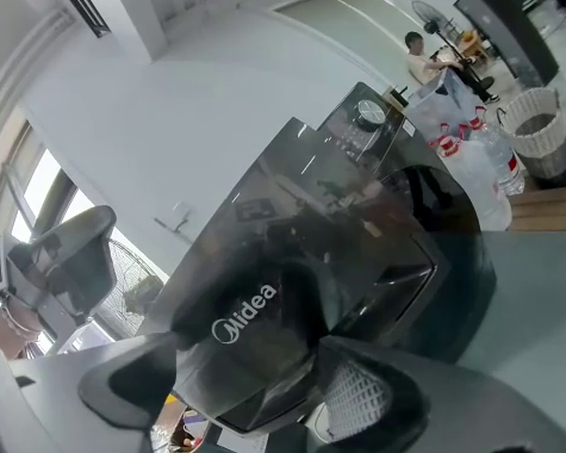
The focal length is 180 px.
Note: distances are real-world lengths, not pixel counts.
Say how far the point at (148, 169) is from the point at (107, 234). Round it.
The distance is about 110 cm.
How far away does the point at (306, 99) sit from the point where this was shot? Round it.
Looks like 121 cm.
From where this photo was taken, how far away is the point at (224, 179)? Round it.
The depth is 105 cm.
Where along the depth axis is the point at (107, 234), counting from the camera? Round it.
Looks like 15 cm.
